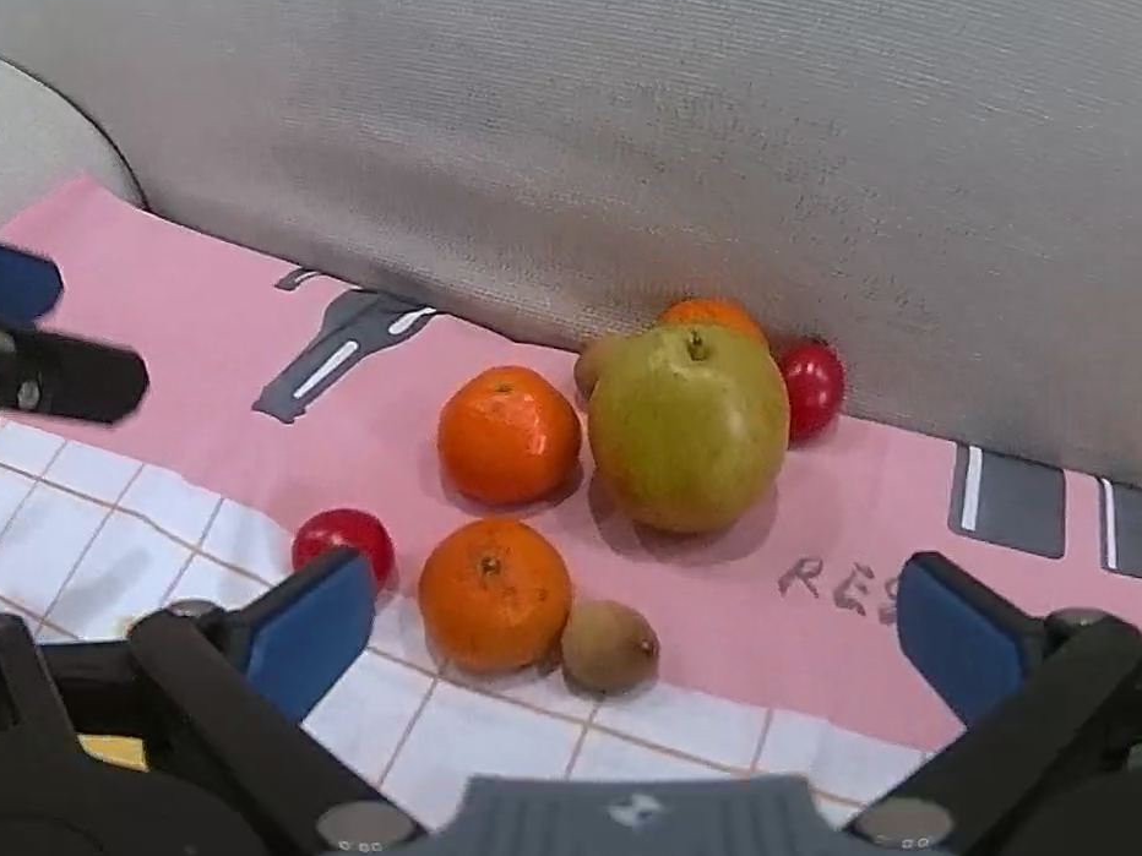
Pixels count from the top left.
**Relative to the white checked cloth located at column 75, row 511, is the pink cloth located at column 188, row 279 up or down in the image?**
up

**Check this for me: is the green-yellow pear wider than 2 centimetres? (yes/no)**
Yes

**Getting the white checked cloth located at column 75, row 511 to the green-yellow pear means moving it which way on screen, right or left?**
right

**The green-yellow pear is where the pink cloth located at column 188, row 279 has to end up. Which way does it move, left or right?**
right

